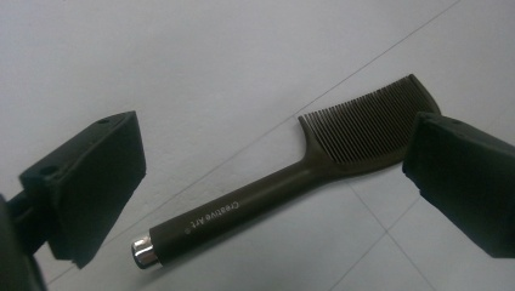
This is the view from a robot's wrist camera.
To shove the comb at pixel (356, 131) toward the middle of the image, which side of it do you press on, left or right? right
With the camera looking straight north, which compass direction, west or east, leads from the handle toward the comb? east
